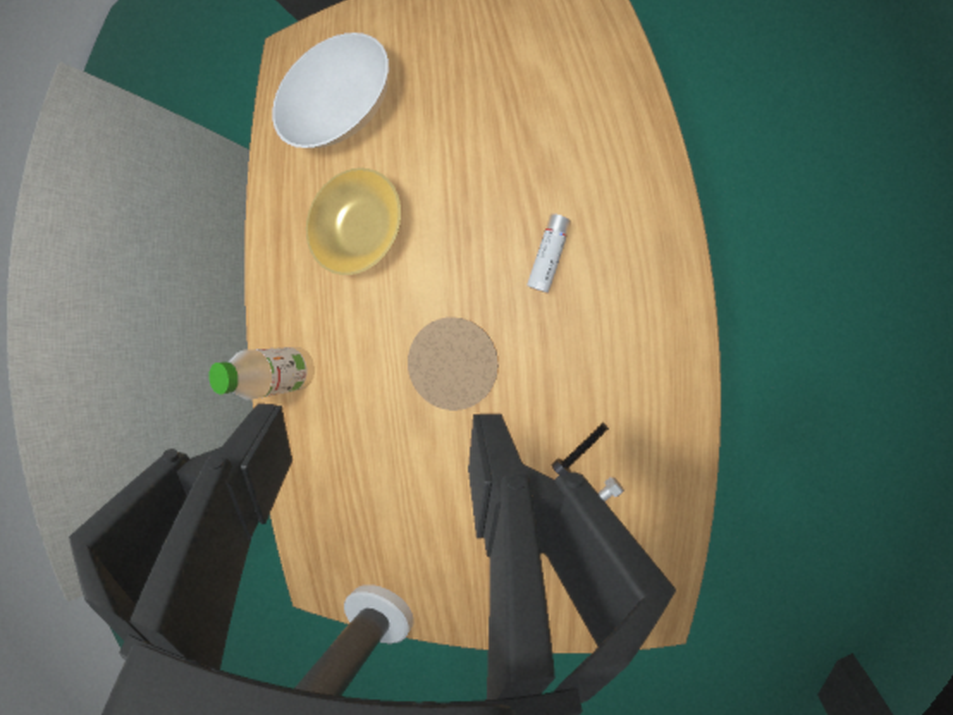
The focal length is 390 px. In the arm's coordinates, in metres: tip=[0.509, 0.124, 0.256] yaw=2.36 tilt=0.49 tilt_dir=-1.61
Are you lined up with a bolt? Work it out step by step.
Bolt: at (578, 451)
Going straight down, the gripper lands at: (502, 366)
Gap right in the picture: about 0.077 m
Gap up in the picture: about -0.076 m
Picture right, in the arm's axes = (cos(yaw), sin(yaw)) = (cos(2.36), sin(2.36)) = (-0.710, 0.704)
Picture up, in the arm's axes = (-sin(yaw), cos(yaw)) = (-0.704, -0.710)
Move = gap right * picture right + gap up * picture up = 0.077 * (-0.710, 0.704) + (-0.076) * (-0.704, -0.710) = (-0.001, 0.108) m
Target = tip + move = (0.509, 0.124) + (-0.001, 0.108) = (0.508, 0.232) m
Distance to move = sqrt((-0.001)^2 + 0.108^2) = 0.108 m
Lined up (within 0.02 m)? 0.108 >= 0.02, so no
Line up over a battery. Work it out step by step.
Battery: at (549, 253)
Going straight down, the gripper lands at: (502, 366)
Gap right in the picture: about 0.044 m
Gap up in the picture: about 0.102 m
Picture right, in the arm's axes = (cos(yaw), sin(yaw)) = (cos(2.36), sin(2.36)) = (-0.710, 0.704)
Picture up, in the arm's axes = (-sin(yaw), cos(yaw)) = (-0.704, -0.710)
Move = gap right * picture right + gap up * picture up = 0.044 * (-0.710, 0.704) + 0.102 * (-0.704, -0.710) = (-0.103, -0.041) m
Target = tip + move = (0.509, 0.124) + (-0.103, -0.041) = (0.406, 0.083) m
Distance to move = sqrt((-0.103)^2 + (-0.041)^2) = 0.111 m
Lined up already (within 0.02 m)? 0.111 >= 0.02, so no
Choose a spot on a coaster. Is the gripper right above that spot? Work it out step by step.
Coaster: at (453, 363)
Going straight down, the gripper lands at: (502, 366)
Gap right in the picture: about -0.047 m
Gap up in the picture: about 0.001 m
Picture right, in the arm's axes = (cos(yaw), sin(yaw)) = (cos(2.36), sin(2.36)) = (-0.710, 0.704)
Picture up, in the arm's axes = (-sin(yaw), cos(yaw)) = (-0.704, -0.710)
Move = gap right * picture right + gap up * picture up = -0.047 * (-0.710, 0.704) + 0.001 * (-0.704, -0.710) = (0.033, -0.034) m
Target = tip + move = (0.509, 0.124) + (0.033, -0.034) = (0.542, 0.090) m
Distance to move = sqrt(0.033^2 + (-0.034)^2) = 0.047 m
Lined up (within 0.02 m)? 0.047 >= 0.02, so no
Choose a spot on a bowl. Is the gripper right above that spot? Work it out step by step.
Bowl: at (353, 220)
Going straight down, the gripper lands at: (502, 366)
Gap right in the picture: about -0.164 m
Gap up in the picture: about 0.150 m
Picture right, in the arm's axes = (cos(yaw), sin(yaw)) = (cos(2.36), sin(2.36)) = (-0.710, 0.704)
Picture up, in the arm's axes = (-sin(yaw), cos(yaw)) = (-0.704, -0.710)
Move = gap right * picture right + gap up * picture up = -0.164 * (-0.710, 0.704) + 0.150 * (-0.704, -0.710) = (0.011, -0.222) m
Target = tip + move = (0.509, 0.124) + (0.011, -0.222) = (0.520, -0.098) m
Distance to move = sqrt(0.011^2 + (-0.222)^2) = 0.222 m
Lined up (within 0.02 m)? 0.222 >= 0.02, so no
